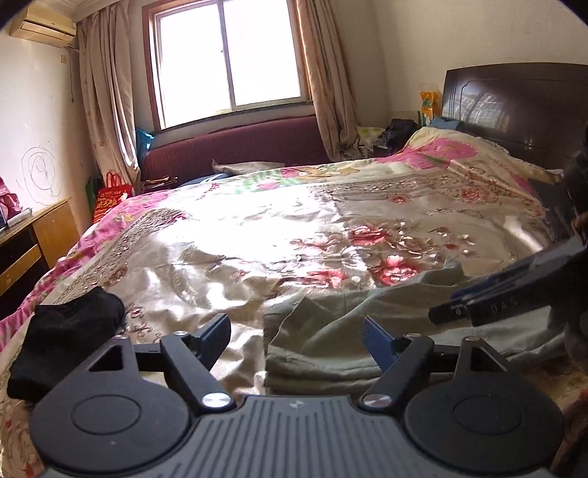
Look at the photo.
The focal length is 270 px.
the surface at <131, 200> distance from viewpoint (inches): 48.1
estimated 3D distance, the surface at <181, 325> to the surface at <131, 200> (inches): 46.3
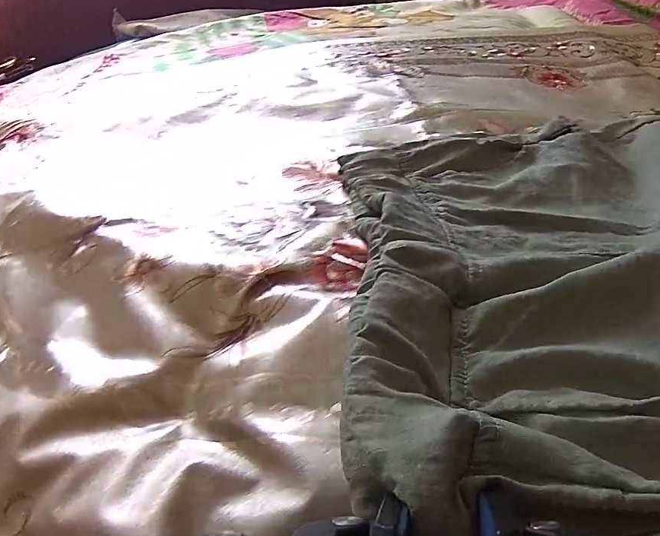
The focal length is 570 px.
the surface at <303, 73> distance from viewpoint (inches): 27.1
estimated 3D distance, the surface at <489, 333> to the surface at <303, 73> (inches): 21.7
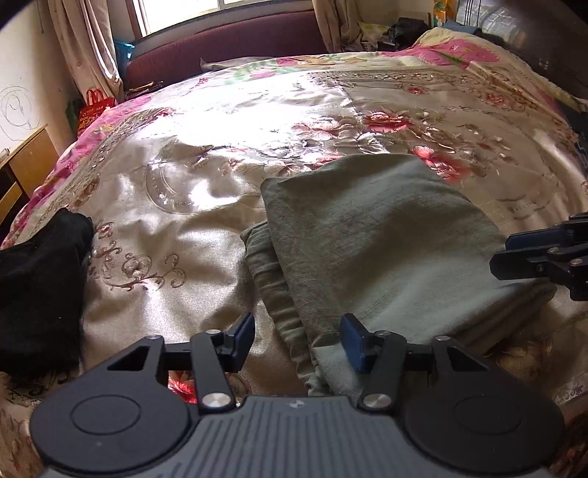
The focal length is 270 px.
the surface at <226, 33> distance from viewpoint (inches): 60.0
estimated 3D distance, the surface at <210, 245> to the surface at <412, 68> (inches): 35.2
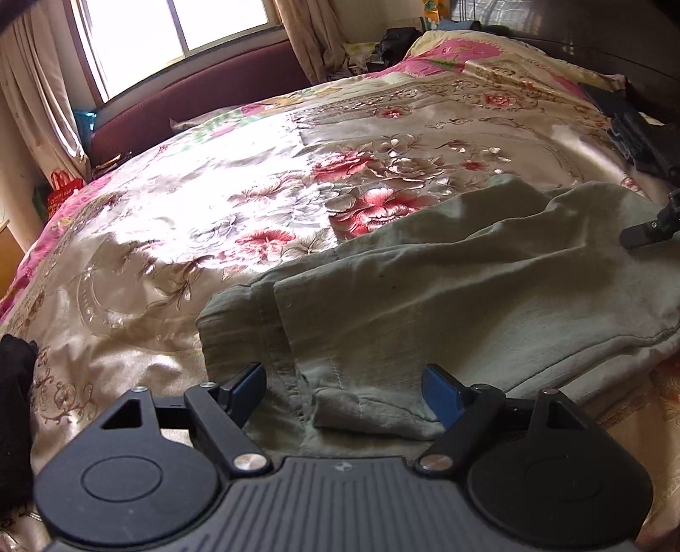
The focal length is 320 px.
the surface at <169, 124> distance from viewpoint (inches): 64.8
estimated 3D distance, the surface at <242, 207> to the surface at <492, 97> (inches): 25.0
